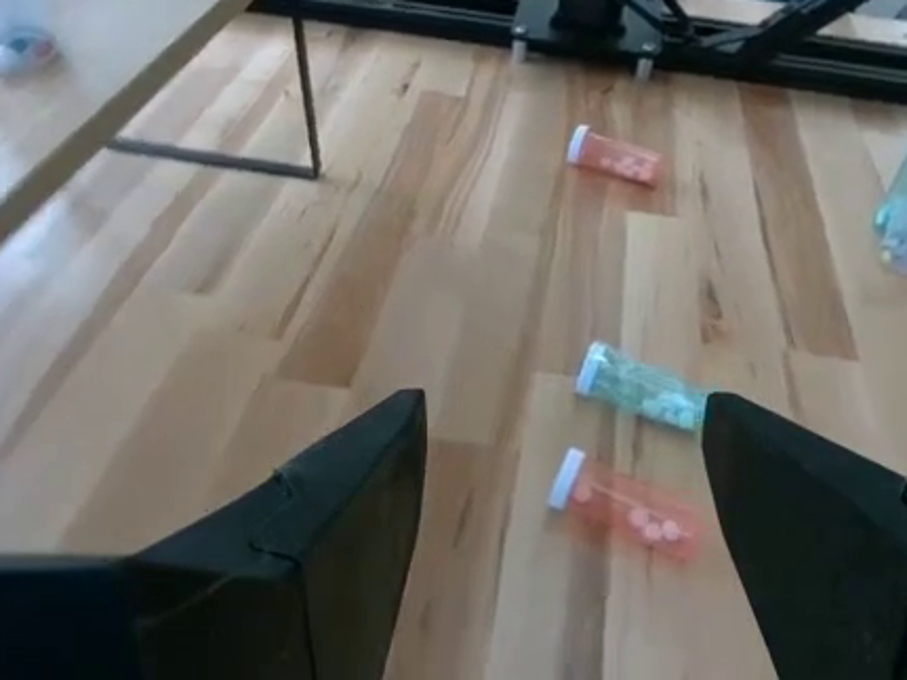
### Looking from the bottom of the picture upward, is the orange bottle at [598, 152] seen later than the white cap at [575, 457]?
yes

### If objects were handed over in order from the top of the image to the bottom, which of the orange bottle at [598, 152] or the white cap at [575, 457] would be handed over first?
the orange bottle

